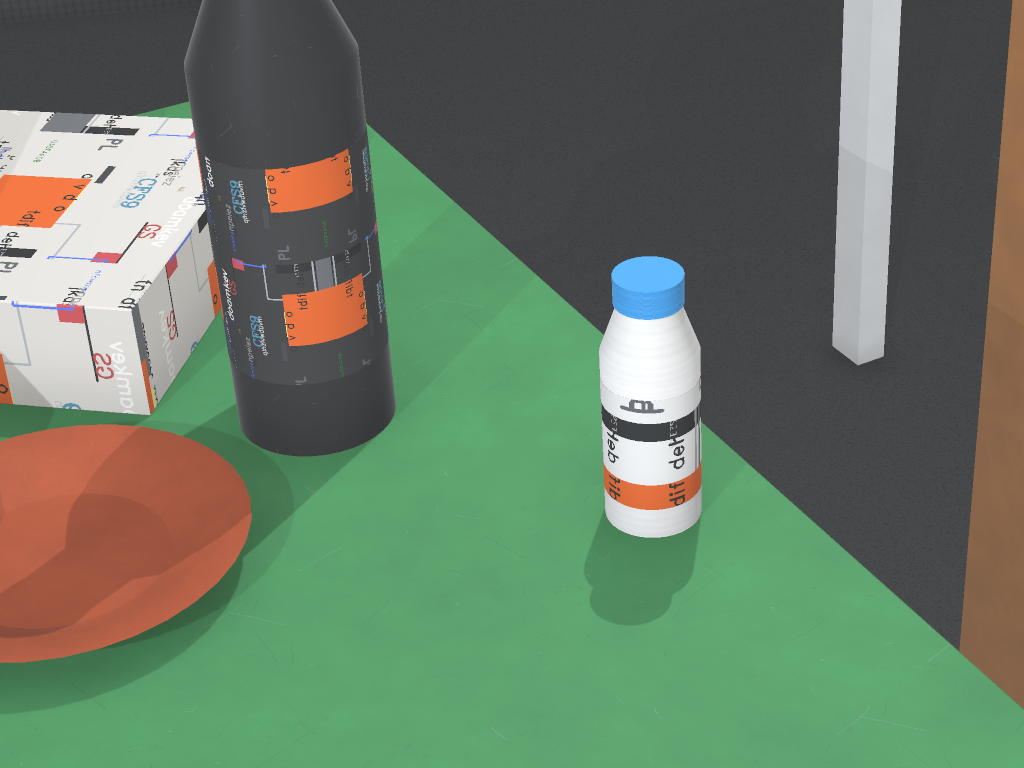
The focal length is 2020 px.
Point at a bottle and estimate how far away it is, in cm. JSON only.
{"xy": [650, 402], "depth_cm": 84.2}
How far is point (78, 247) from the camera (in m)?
1.01
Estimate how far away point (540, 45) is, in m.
3.58
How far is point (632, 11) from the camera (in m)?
3.68
